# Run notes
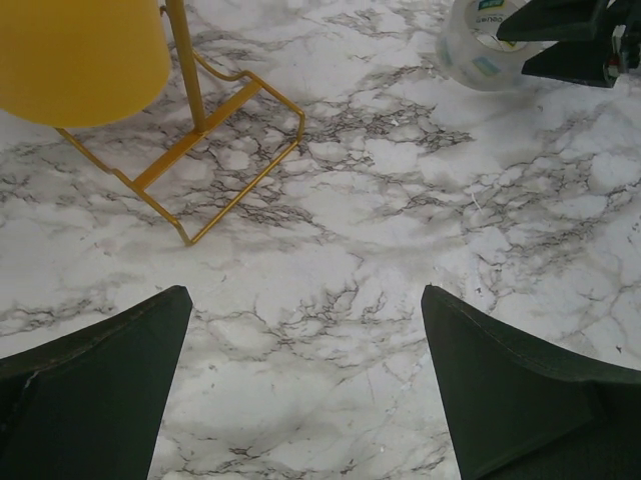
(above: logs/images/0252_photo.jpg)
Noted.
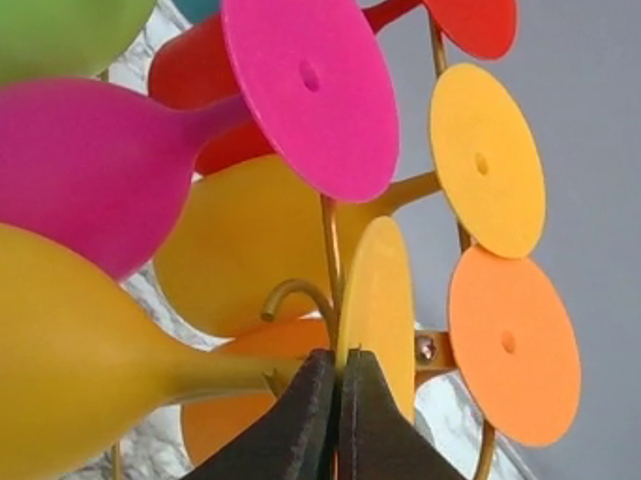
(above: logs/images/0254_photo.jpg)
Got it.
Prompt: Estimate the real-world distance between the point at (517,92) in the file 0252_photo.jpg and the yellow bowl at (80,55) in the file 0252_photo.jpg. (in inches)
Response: 18.2 inches

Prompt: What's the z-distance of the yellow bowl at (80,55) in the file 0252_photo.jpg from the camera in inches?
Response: Somewhere near 5.8 inches.

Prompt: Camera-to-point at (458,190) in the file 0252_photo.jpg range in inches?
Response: Around 16.1 inches.

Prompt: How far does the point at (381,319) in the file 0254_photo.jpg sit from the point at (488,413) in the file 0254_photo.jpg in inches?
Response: It comes to 3.5 inches.

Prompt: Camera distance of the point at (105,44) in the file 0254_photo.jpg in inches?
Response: 12.6 inches, roughly.

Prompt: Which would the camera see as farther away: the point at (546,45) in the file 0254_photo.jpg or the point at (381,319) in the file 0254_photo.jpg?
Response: The point at (546,45) in the file 0254_photo.jpg is deeper.

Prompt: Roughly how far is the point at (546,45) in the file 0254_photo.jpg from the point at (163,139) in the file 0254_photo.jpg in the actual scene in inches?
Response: roughly 14.2 inches

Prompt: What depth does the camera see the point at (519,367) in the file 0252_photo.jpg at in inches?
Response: I'd estimate 3.0 inches.

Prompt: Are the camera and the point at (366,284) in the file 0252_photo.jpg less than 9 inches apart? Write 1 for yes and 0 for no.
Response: 0

